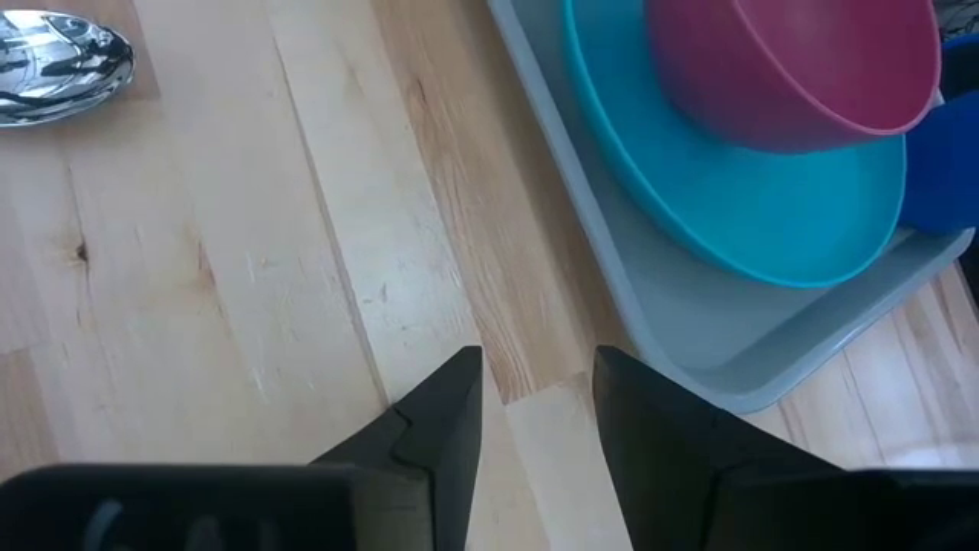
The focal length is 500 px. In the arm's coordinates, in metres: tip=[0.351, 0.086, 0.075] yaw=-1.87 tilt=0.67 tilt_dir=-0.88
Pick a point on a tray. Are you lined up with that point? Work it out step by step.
Tray: pixel (731, 334)
Going straight down, the gripper lands at: (420, 368)
Gap right in the picture ≈ 0.173 m
Gap up in the picture ≈ 0.019 m
Picture right, in the arm's axes = (cos(yaw), sin(yaw)) = (cos(-1.87), sin(-1.87)) = (-0.295, -0.956)
Picture up, in the arm's axes = (-sin(yaw), cos(yaw)) = (0.956, -0.295)
Move = gap right · picture right + gap up · picture up = 0.173 · (-0.295, -0.956) + 0.019 · (0.956, -0.295) = (-0.033, -0.171) m
New position = tip + move = (0.351, 0.086) + (-0.033, -0.171) = (0.318, -0.085) m
Length of the move = √((-0.033)² + (-0.171)²) = 0.174 m
Lined up (within 0.02 m)? 0.174 ≥ 0.02, so no
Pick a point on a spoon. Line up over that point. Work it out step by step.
Spoon: pixel (66, 55)
Going straight down, the gripper lands at: (420, 368)
Gap right in the picture ≈ -0.118 m
Gap up in the picture ≈ 0.091 m
Picture right, in the arm's axes = (cos(yaw), sin(yaw)) = (cos(-1.87), sin(-1.87)) = (-0.295, -0.956)
Picture up, in the arm's axes = (-sin(yaw), cos(yaw)) = (0.956, -0.295)
Move = gap right · picture right + gap up · picture up = -0.118 · (-0.295, -0.956) + 0.091 · (0.956, -0.295) = (0.122, 0.086) m
New position = tip + move = (0.351, 0.086) + (0.122, 0.086) = (0.473, 0.172) m
Length of the move = √(0.122² + 0.086²) = 0.149 m
Already lined up (within 0.02 m)? 0.149 ≥ 0.02, so no
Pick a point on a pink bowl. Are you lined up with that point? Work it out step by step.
Pink bowl: pixel (762, 48)
Going straight down, the gripper lands at: (420, 368)
Gap right in the picture ≈ 0.109 m
Gap up in the picture ≈ 0.119 m
Picture right, in the arm's axes = (cos(yaw), sin(yaw)) = (cos(-1.87), sin(-1.87)) = (-0.295, -0.956)
Picture up, in the arm's axes = (-sin(yaw), cos(yaw)) = (0.956, -0.295)
Move = gap right · picture right + gap up · picture up = 0.109 · (-0.295, -0.956) + 0.119 · (0.956, -0.295) = (0.082, -0.139) m
New position = tip + move = (0.351, 0.086) + (0.082, -0.139) = (0.433, -0.053) m
Length of the move = √(0.082² + (-0.139)²) = 0.161 m
Lined up (within 0.02 m)? 0.161 ≥ 0.02, so no
